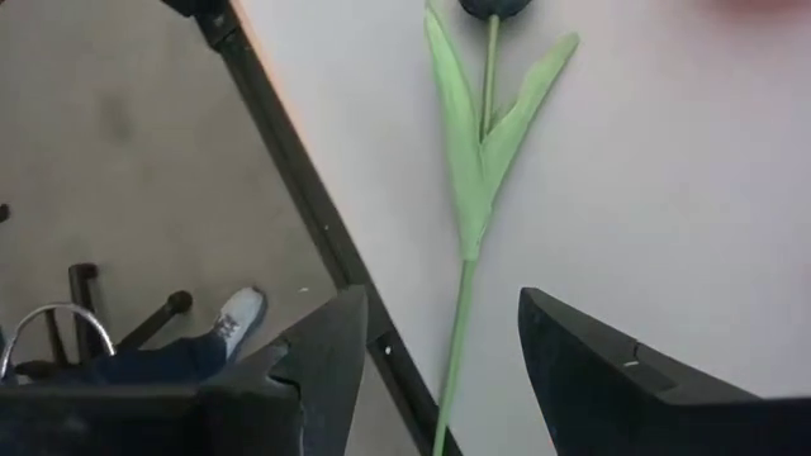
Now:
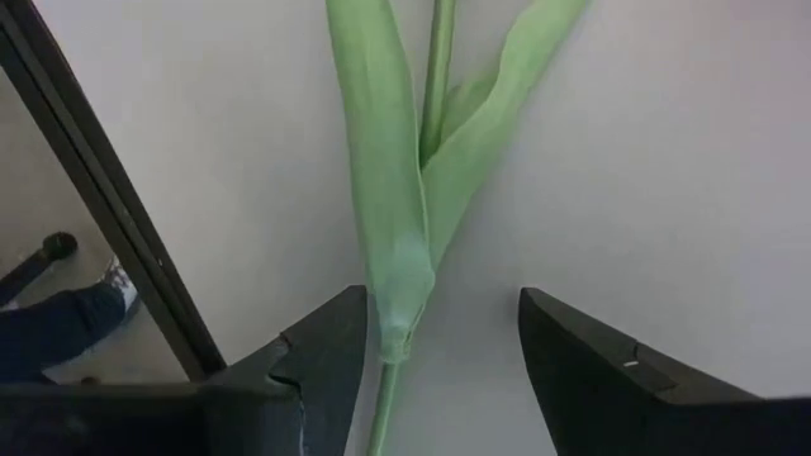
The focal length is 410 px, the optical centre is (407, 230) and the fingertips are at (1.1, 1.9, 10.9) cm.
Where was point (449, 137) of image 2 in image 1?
[497, 123]
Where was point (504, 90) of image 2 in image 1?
[523, 102]
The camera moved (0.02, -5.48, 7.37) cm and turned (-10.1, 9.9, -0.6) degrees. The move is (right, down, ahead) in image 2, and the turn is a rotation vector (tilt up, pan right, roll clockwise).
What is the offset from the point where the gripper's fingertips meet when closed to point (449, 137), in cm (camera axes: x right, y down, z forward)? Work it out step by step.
In image 1: (497, 123)
Lens distortion: small
Without the rotation = (497, 123) rotated by (10.1, -9.9, 0.6) degrees = (429, 45)
Parallax in y = 45 - 137 = -92 px
Pixels from centre = 45 - 230 = -185 px
Depth = (focal length * move down - pixels from centre * move ahead) / parallax = (410 * (-5.48) - (-185) * 7.37) / (-92) = (-2246.8 - (-1363.45)) / (-92) = -883.35 / (-92) = 9.6 cm
Right of the camera = (x - centre x) * depth / focal length = (449 - 407) * 9.6 / 410 = 1.0 cm
Down from the camera = (y - centre y) * depth / focal length = (137 - 230) * 9.6 / 410 = -2.2 cm
From the fingertips = (right, down, depth) - fingertips = (1.0, -2.2, 9.6) - (1.1, 1.9, 10.9) = (-0.1, -4.1, -1.3) cm
Would the fingertips close on that exact spot? no
